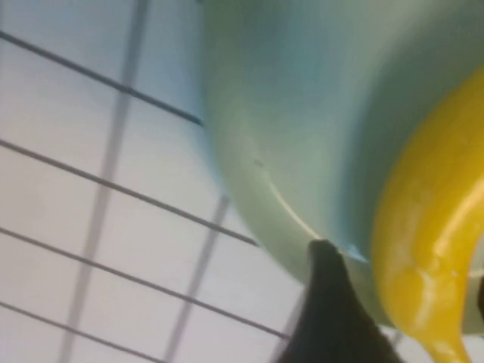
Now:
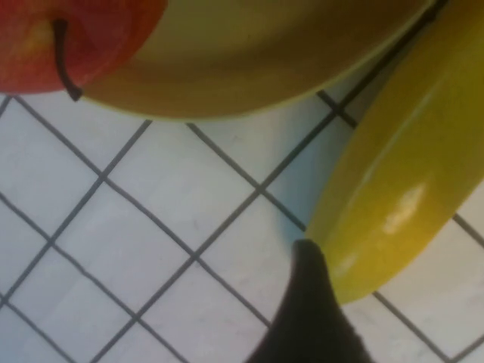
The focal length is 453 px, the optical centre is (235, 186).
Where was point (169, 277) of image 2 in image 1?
out of view
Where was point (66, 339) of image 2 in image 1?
out of view
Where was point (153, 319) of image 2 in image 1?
out of view
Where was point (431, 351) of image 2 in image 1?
out of view
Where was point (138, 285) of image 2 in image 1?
out of view
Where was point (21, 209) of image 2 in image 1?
out of view
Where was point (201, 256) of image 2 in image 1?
out of view
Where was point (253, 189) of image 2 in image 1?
out of view
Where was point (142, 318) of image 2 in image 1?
out of view
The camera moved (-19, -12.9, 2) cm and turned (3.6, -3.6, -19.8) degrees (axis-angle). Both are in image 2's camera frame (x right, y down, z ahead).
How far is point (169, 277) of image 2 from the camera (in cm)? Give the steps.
Same point in image 1: out of view, so can't triangulate
Depth ≈ 18.8 cm
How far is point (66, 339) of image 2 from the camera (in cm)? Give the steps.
Same point in image 1: out of view, so can't triangulate
Depth ≈ 20.5 cm
